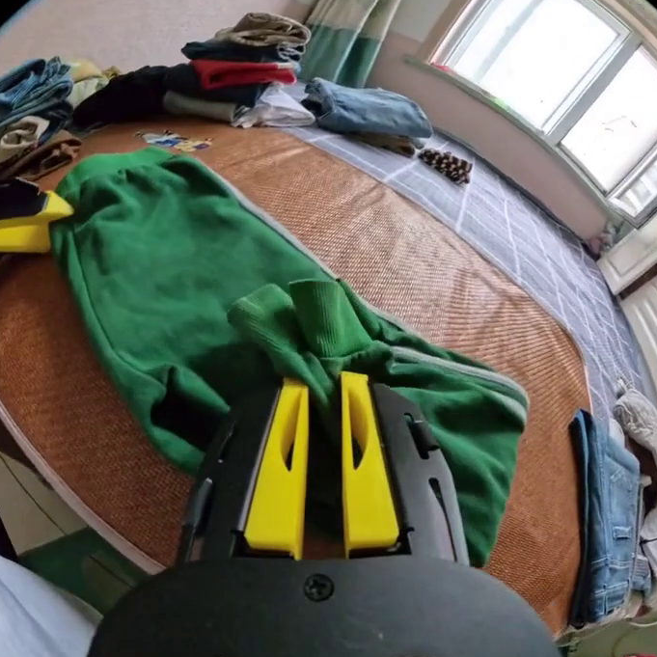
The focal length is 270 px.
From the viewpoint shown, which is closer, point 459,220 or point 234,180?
point 234,180

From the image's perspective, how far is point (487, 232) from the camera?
747 millimetres

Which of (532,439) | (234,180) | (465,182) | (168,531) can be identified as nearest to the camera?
(168,531)

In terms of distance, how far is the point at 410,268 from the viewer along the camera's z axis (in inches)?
17.30

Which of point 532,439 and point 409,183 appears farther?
point 409,183

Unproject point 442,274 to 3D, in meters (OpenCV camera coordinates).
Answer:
(0.206, -0.105, 0.472)

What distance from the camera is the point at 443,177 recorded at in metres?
0.90

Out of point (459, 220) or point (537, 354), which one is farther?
point (459, 220)

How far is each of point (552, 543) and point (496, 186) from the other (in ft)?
5.65

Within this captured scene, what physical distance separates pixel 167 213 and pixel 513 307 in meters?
0.66

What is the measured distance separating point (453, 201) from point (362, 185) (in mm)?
402

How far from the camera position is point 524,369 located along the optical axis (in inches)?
16.25

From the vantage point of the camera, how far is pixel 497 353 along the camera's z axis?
40.7 centimetres

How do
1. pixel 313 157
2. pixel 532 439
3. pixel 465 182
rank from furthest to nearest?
pixel 465 182 > pixel 313 157 > pixel 532 439

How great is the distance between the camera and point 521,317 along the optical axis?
0.52 metres

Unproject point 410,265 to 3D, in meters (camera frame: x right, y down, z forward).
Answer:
(0.136, -0.109, 0.444)

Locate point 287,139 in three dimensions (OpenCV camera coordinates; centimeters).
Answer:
(-10.2, -47.5, 59.8)

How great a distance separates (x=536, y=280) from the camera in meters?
0.70

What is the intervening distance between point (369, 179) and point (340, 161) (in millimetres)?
86

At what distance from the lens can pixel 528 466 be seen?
292 millimetres

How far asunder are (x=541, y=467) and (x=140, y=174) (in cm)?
72.3

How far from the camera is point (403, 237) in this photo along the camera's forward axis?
1.616ft

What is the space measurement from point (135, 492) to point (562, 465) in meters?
0.60
